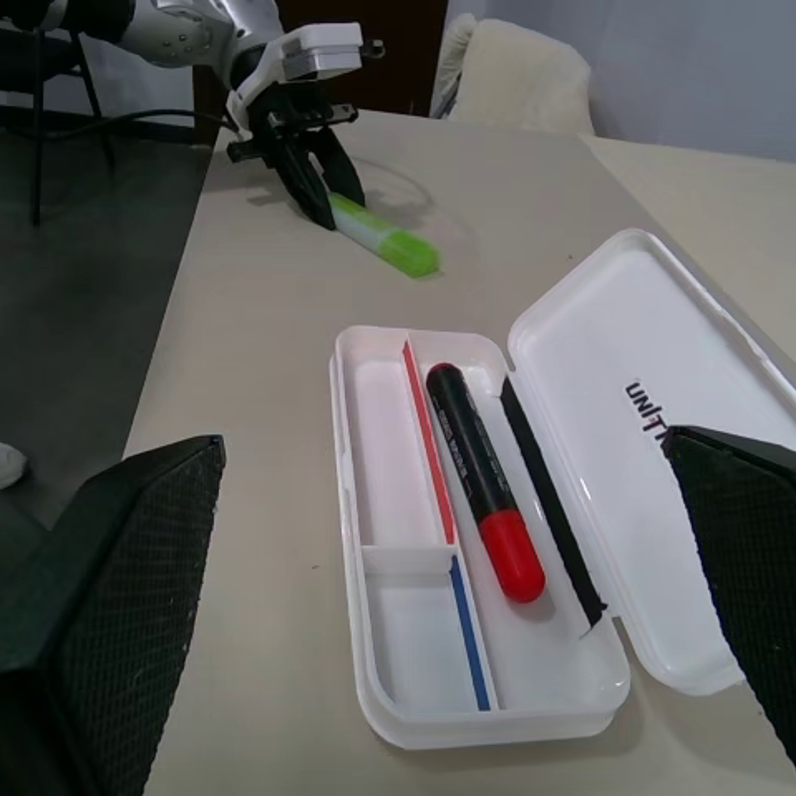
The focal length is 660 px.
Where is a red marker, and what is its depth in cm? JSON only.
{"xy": [501, 529], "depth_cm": 24.1}
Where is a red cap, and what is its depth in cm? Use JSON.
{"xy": [516, 564], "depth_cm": 23.1}
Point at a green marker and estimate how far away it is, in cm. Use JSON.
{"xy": [398, 247], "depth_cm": 42.2}
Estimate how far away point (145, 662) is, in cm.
7.1
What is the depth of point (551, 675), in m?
0.214
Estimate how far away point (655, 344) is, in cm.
27.3
